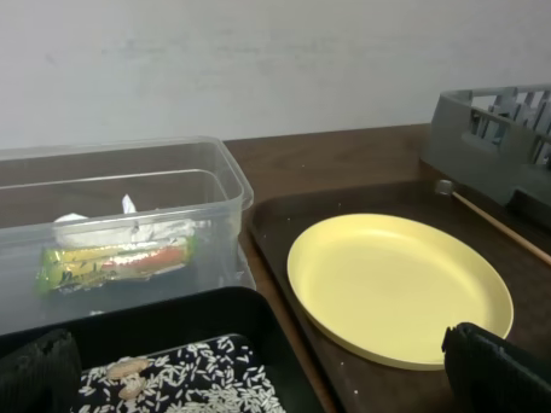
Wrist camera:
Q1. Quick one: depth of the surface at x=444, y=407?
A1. 25.9 cm.

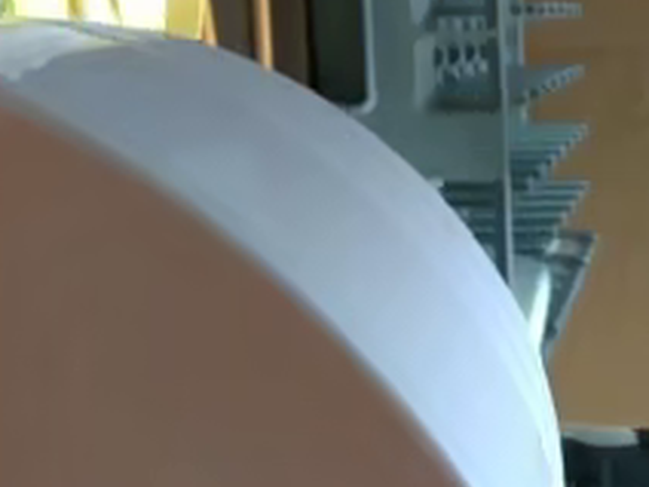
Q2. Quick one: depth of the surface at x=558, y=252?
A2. 83.8 cm.

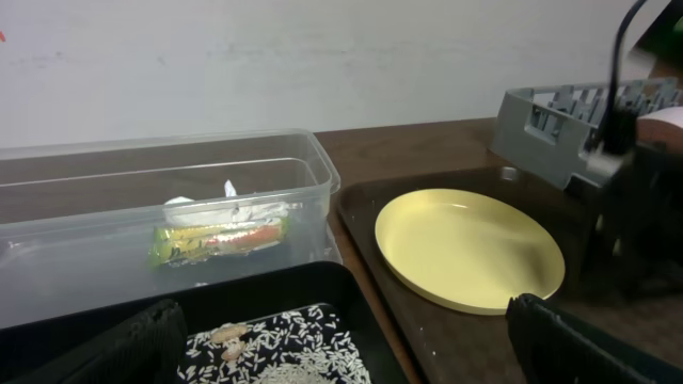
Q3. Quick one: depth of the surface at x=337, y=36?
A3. 55.4 cm.

